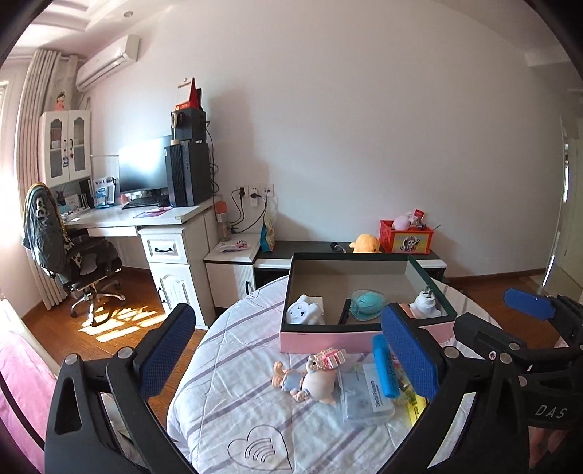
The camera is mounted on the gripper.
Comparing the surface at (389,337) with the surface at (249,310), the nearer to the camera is the surface at (389,337).
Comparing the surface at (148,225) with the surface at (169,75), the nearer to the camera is the surface at (148,225).
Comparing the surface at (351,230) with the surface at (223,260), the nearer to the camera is the surface at (223,260).
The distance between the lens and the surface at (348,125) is 126 centimeters.
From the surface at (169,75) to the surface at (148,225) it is 121 centimeters.
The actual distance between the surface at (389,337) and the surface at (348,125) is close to 144 centimeters.
